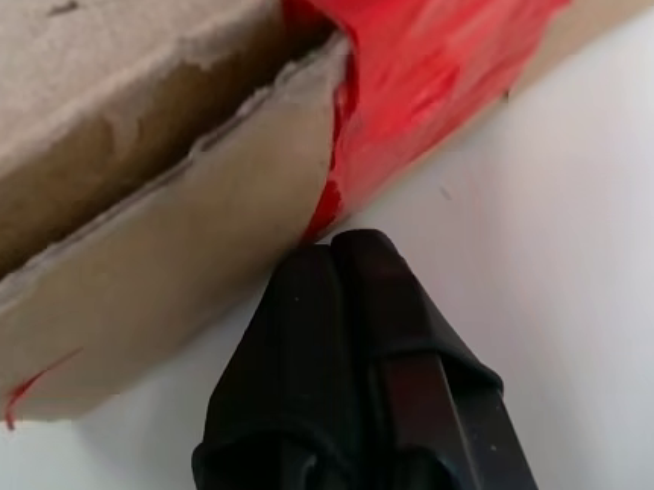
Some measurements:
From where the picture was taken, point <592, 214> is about 0.105 m away.
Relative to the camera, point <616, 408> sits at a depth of 0.093 m.
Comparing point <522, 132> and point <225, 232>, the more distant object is point <522, 132>.
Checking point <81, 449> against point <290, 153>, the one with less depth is point <290, 153>.
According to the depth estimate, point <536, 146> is 0.109 m from the camera.
